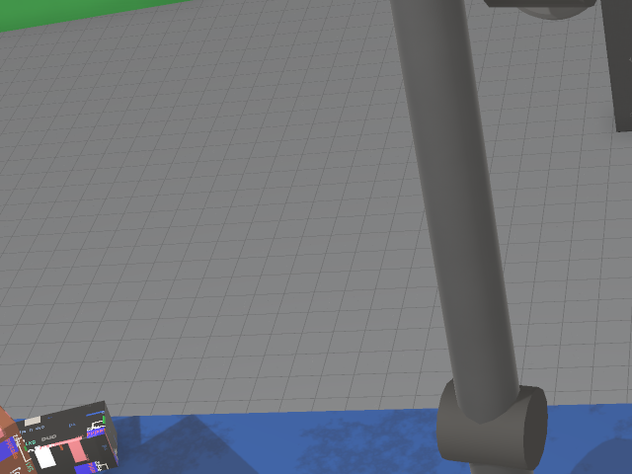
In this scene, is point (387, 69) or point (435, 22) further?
point (387, 69)

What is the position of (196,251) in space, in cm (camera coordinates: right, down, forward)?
(-22.4, 2.7, 303.9)

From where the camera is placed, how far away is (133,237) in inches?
122.87

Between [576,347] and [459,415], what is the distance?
1.491 m

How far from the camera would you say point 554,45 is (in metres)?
3.371

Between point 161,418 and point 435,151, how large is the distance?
508 millimetres

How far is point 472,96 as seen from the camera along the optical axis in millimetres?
1013

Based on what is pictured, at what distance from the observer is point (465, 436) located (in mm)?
1141

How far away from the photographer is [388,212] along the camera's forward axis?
301.0 centimetres

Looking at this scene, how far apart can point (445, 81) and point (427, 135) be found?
41 mm

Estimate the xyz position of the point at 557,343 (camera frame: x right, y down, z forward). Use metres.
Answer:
(0.388, 0.171, 2.616)

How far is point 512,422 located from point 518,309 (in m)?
1.591

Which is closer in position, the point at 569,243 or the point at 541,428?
the point at 541,428

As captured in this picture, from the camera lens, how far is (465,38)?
0.995 m

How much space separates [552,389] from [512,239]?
16.07 inches

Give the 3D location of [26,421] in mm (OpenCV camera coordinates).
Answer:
(-250, 159, 1404)

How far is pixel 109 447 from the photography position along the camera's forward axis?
137.9 centimetres

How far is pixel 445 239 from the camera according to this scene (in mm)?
1059

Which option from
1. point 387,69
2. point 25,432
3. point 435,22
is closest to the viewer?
point 435,22

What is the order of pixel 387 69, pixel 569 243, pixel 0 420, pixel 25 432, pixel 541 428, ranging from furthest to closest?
1. pixel 387 69
2. pixel 569 243
3. pixel 25 432
4. pixel 541 428
5. pixel 0 420

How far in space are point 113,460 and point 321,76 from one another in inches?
84.97

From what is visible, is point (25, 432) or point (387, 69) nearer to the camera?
point (25, 432)

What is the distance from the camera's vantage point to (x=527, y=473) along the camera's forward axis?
1173 mm
